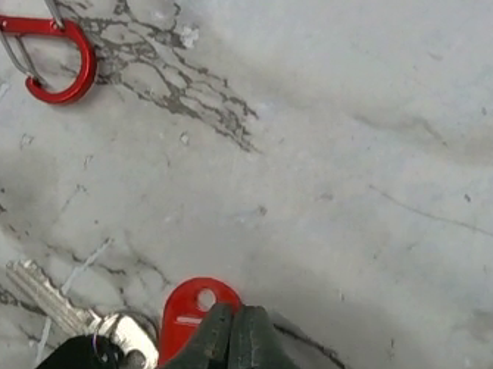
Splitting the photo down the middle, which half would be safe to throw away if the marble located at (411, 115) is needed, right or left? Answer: Left.
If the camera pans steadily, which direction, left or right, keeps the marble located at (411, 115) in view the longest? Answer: Right.
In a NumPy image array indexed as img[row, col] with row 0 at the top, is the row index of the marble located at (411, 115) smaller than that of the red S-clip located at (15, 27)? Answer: No.
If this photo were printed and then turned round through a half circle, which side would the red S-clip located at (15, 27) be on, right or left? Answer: Right.
